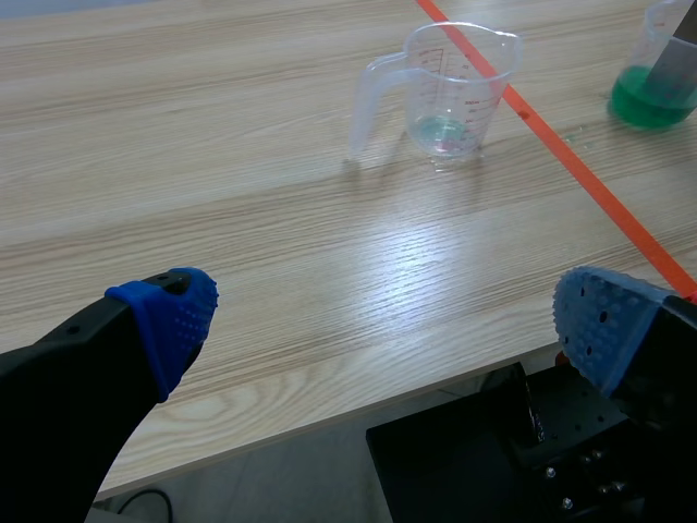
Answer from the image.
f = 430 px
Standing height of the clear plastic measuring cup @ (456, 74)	3.4 in
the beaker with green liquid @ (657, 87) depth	15.4 in
